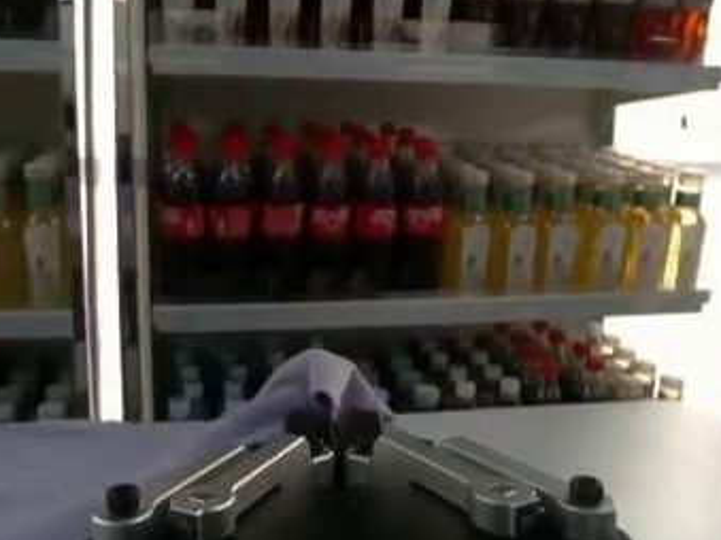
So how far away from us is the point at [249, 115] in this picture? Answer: around 1282 millimetres
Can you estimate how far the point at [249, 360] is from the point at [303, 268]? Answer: around 238 millimetres
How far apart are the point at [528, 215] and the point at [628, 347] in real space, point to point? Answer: around 400 millimetres
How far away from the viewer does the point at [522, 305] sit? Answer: around 1083 millimetres
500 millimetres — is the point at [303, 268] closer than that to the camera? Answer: no
